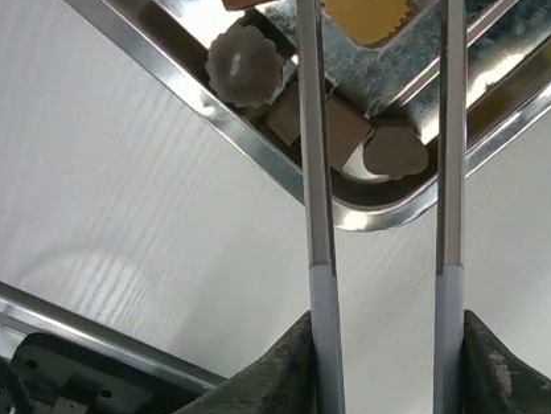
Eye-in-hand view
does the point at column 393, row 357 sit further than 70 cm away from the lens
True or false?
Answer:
False
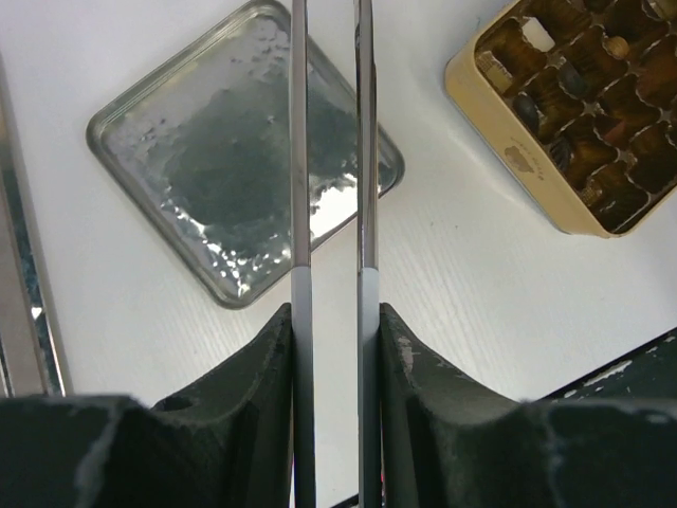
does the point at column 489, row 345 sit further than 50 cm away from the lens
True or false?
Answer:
False
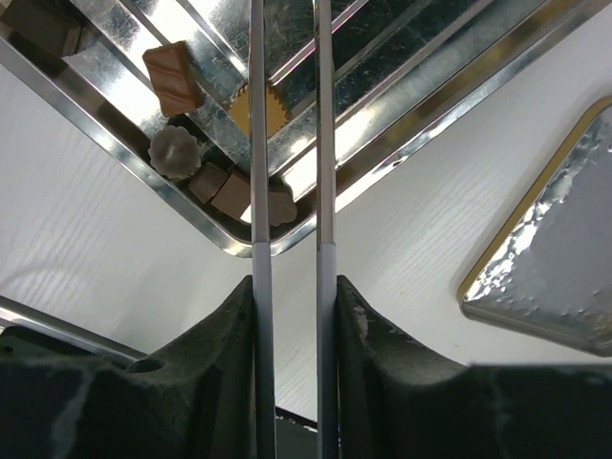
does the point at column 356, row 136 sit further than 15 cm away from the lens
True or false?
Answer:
True
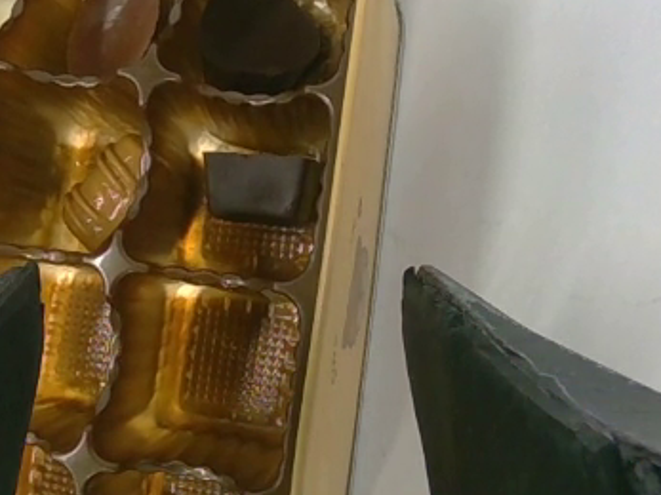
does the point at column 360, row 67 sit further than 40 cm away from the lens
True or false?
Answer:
False
